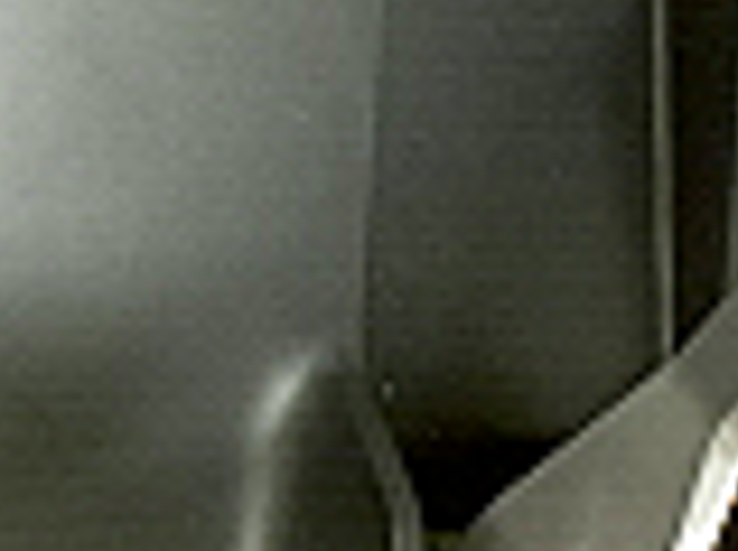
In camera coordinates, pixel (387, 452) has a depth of 26 centimetres.
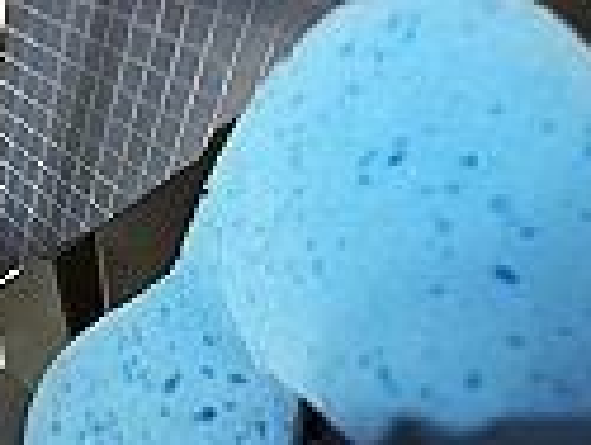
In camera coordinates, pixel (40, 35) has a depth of 75 centimetres.
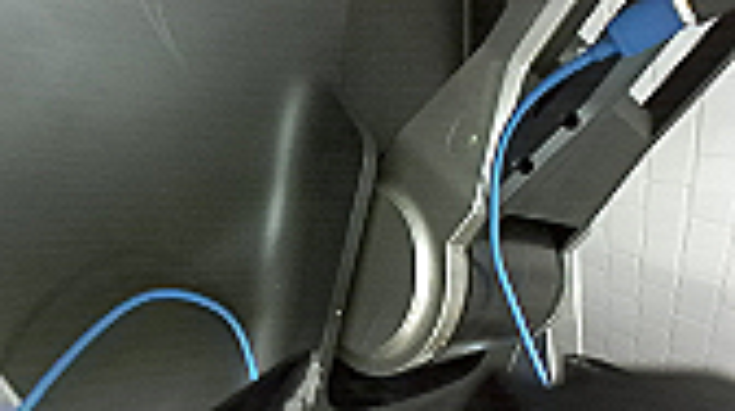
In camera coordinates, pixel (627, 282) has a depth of 104 centimetres.
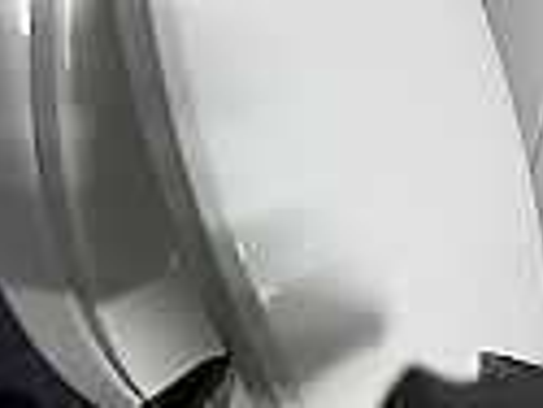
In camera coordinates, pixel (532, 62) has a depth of 36 centimetres.
